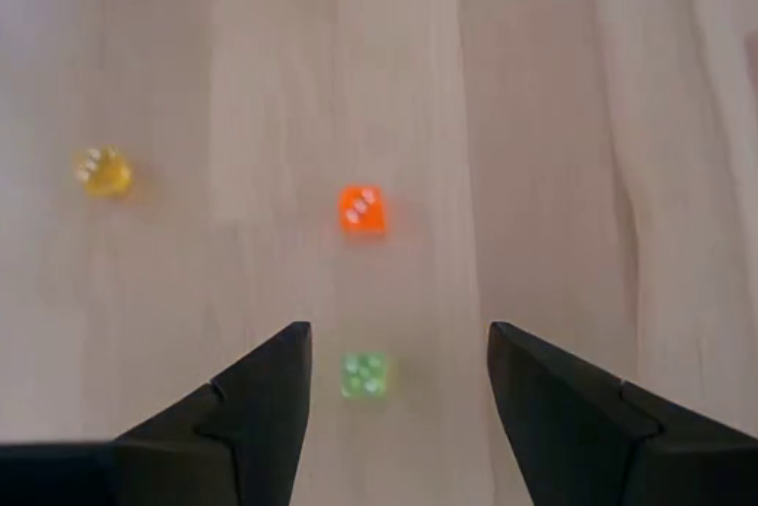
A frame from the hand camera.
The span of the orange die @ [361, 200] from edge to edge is 15 millimetres.
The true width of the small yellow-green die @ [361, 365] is 15 millimetres.
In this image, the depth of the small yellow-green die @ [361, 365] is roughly 157 millimetres.
